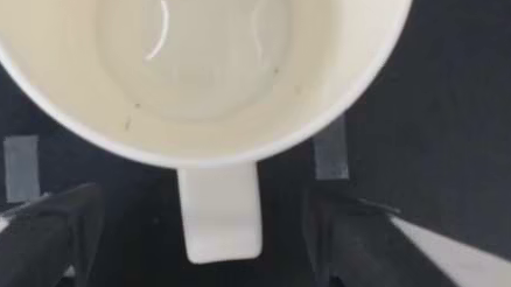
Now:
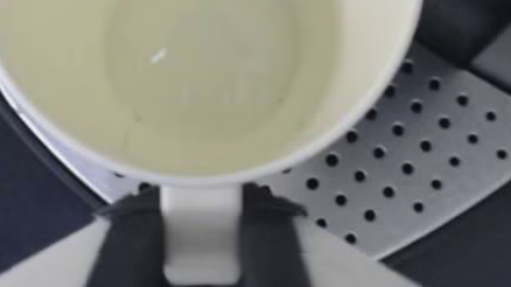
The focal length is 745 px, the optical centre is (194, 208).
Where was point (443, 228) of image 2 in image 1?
out of view
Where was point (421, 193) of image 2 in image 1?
out of view
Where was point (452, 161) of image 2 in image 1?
out of view
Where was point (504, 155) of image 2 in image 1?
out of view
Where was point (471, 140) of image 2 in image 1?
out of view
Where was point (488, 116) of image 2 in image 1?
out of view
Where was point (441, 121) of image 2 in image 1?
out of view
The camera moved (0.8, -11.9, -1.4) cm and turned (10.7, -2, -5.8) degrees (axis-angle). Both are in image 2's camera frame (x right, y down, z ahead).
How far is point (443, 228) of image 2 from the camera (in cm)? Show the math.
In image 1: out of view, so can't triangulate
Depth: about 21.2 cm
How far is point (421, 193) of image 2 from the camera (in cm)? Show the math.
In image 1: out of view, so can't triangulate
Depth: about 21.3 cm
